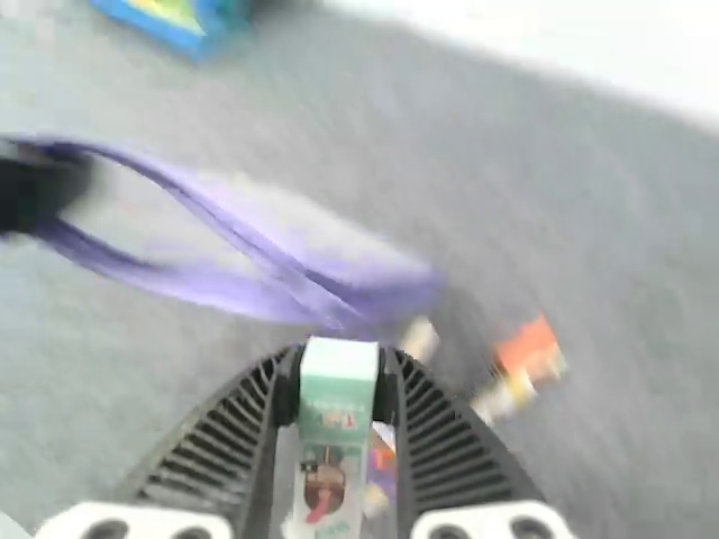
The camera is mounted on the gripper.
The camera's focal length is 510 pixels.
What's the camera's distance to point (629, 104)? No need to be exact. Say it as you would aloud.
forty-five centimetres

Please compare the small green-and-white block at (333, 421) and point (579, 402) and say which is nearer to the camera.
the small green-and-white block at (333, 421)

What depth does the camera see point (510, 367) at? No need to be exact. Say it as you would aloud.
thirty-one centimetres

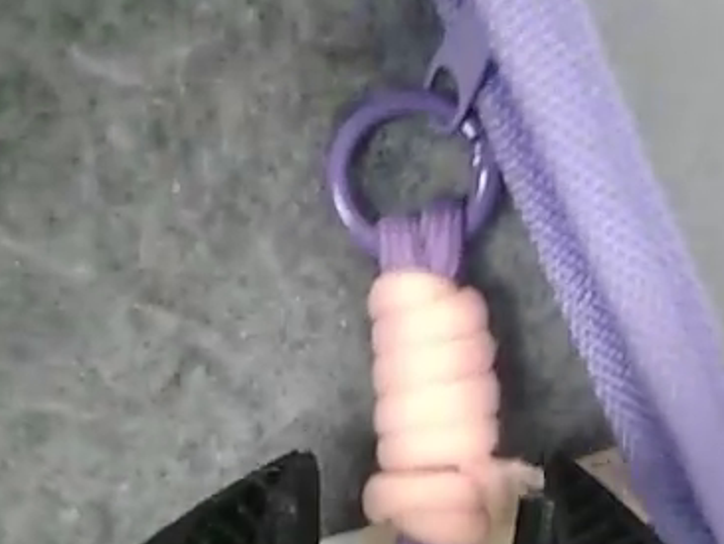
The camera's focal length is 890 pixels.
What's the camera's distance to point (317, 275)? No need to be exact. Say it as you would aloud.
thirteen centimetres

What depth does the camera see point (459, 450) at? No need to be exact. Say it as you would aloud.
twelve centimetres

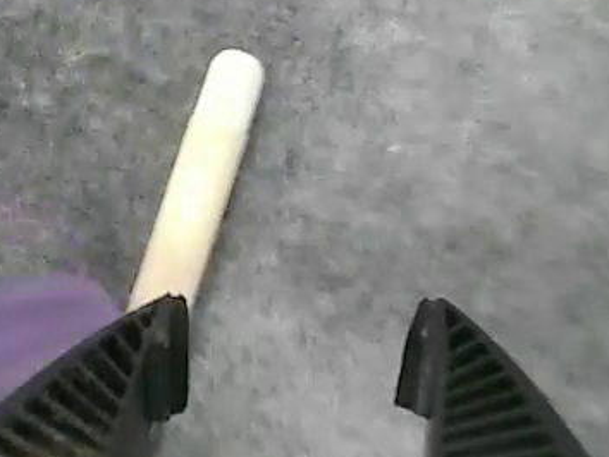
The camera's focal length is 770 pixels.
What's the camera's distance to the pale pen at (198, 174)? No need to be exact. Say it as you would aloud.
seventeen centimetres

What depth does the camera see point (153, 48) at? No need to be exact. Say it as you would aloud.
seventeen centimetres

